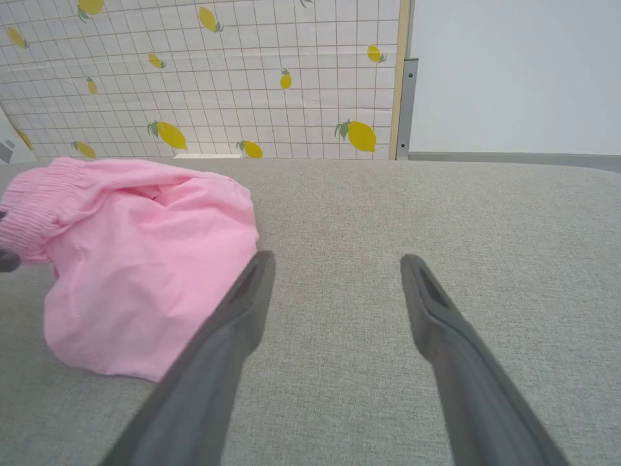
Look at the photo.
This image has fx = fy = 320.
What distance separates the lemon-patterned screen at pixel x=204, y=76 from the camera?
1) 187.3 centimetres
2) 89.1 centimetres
2) 89.1 centimetres
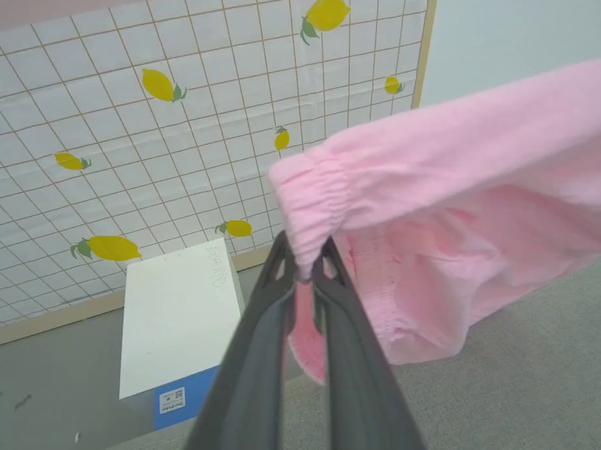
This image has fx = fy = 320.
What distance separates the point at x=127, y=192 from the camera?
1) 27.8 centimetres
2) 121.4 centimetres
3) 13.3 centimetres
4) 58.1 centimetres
4) 58.1 centimetres
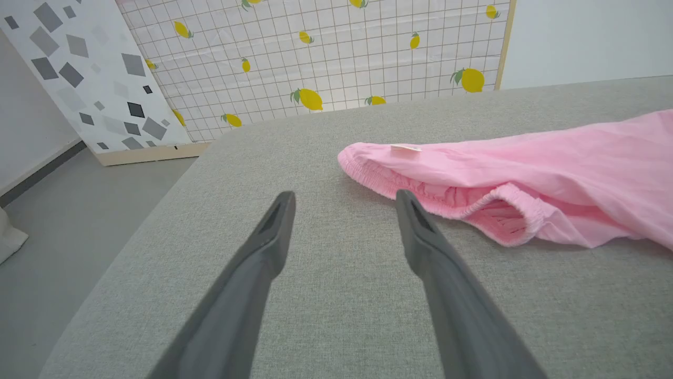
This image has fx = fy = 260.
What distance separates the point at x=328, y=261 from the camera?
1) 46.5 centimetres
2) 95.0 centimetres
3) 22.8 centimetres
3) 22.8 centimetres
